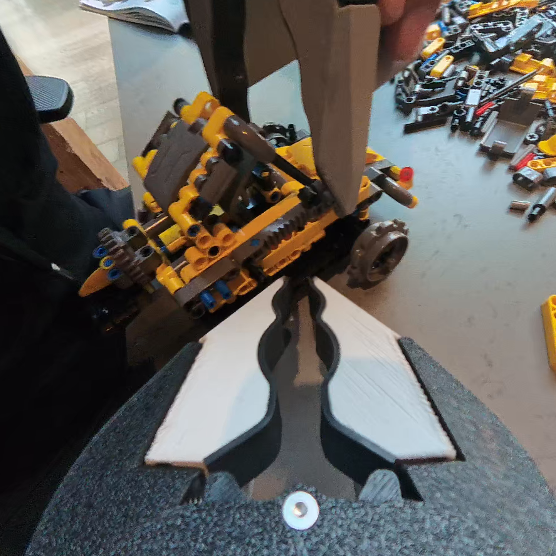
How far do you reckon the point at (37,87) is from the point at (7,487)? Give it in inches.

~18.4 in

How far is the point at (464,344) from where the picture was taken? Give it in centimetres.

Its depth is about 15.4 cm.

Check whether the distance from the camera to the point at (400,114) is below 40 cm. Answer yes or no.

Yes.

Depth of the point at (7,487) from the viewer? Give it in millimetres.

I'd say 242 mm.

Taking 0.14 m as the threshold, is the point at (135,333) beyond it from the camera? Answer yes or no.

Yes.

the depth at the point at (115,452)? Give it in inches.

2.5 in.

